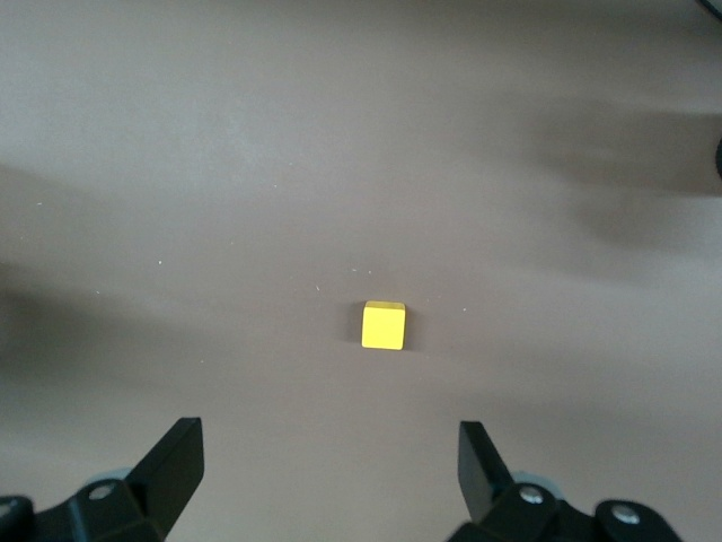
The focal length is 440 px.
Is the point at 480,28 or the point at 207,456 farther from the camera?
the point at 207,456

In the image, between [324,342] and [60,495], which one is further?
[60,495]

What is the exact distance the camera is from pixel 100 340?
2.002 ft

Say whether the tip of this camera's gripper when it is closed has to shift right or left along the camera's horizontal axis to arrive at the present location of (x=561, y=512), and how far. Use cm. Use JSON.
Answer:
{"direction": "right", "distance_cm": 5.7}

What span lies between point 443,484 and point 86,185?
63.2 centimetres

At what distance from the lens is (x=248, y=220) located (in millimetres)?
572

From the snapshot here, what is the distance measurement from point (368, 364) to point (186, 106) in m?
0.411

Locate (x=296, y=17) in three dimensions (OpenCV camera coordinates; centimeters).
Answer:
(-8.4, -31.6, 53.7)

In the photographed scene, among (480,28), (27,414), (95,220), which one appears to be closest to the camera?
(480,28)

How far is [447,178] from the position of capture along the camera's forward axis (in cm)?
54.3

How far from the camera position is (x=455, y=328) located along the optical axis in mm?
563

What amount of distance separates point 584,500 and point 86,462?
704 mm

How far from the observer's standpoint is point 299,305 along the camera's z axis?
22.78 inches

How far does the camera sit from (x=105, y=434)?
0.627 m

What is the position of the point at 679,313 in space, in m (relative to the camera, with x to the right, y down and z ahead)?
(0.391, 0.050, 0.535)

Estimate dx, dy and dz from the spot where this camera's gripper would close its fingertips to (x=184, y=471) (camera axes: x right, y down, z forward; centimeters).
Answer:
(-4.5, 0.2, -2.9)

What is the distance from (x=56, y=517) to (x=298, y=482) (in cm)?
55.6

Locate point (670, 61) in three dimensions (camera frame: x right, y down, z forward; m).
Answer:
(0.358, -0.246, 0.504)

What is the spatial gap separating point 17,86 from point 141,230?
25.2cm

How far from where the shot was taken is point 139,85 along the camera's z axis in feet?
1.851

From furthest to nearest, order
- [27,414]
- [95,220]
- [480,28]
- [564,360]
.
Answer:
1. [27,414]
2. [95,220]
3. [564,360]
4. [480,28]

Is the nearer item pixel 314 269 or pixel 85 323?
pixel 314 269

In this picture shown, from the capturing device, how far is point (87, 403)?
62.3 centimetres

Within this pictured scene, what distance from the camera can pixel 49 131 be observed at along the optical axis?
58.3 cm

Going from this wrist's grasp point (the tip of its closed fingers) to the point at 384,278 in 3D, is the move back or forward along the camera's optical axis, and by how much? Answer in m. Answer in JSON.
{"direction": "forward", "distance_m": 0.401}

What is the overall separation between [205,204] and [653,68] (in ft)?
1.878

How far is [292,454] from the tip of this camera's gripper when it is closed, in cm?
48.8
